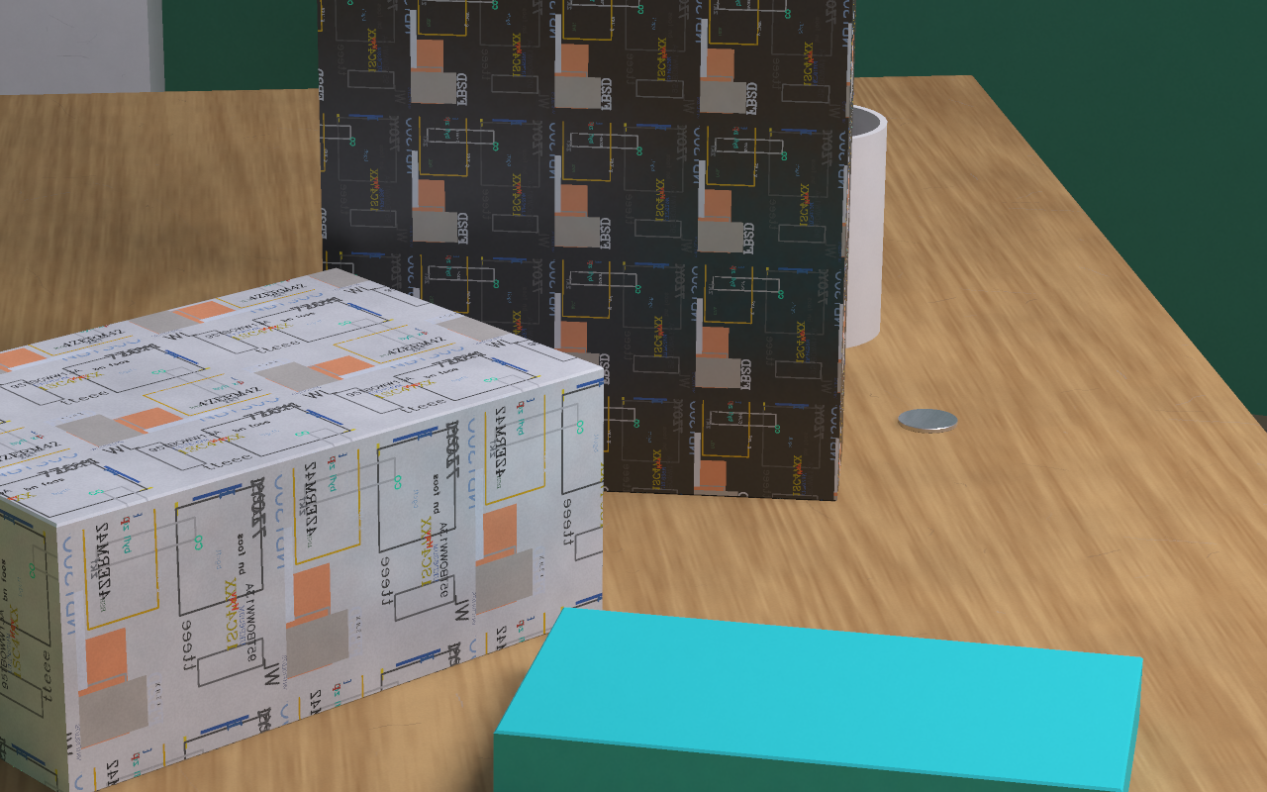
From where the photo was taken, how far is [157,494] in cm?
109.3

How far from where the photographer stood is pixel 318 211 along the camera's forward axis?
1704 millimetres

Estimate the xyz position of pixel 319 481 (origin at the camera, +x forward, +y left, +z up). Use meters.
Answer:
(1.136, 0.101, -0.028)

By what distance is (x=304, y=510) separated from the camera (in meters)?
1.135

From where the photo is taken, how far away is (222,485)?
110.9cm

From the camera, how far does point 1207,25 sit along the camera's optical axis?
407.2cm

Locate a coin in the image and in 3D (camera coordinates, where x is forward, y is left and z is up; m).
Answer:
(927, 421), at (1.427, -0.119, -0.010)

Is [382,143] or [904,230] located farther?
[904,230]

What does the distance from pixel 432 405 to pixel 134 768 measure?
15.7 centimetres

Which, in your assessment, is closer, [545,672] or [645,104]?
[545,672]

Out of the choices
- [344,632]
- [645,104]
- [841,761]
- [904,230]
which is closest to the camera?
[841,761]

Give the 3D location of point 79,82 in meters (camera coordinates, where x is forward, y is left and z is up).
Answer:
(2.646, 0.416, 0.235)

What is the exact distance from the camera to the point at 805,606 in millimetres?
1252

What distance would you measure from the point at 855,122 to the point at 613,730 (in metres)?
0.504

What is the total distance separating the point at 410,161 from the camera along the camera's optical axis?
1.317 m

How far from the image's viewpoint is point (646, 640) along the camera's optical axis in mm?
1163

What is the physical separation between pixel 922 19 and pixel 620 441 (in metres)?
2.893
